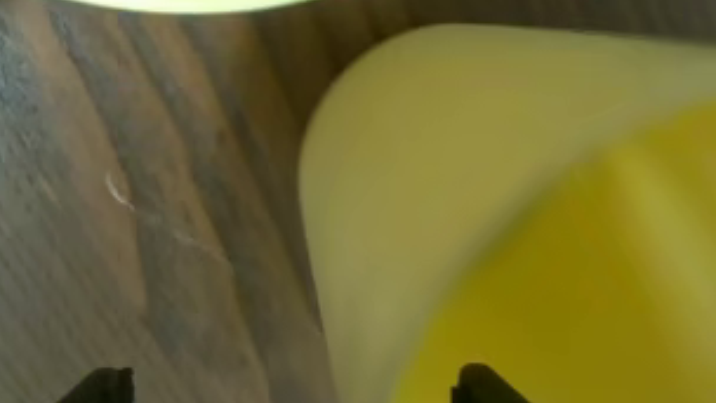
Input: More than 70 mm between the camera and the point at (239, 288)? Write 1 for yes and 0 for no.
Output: 1
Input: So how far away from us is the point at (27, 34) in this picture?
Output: 130 mm
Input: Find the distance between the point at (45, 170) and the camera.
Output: 139 mm
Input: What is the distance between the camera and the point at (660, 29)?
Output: 170 mm
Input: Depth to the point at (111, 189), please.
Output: 144 mm
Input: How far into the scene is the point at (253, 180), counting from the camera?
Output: 153 mm
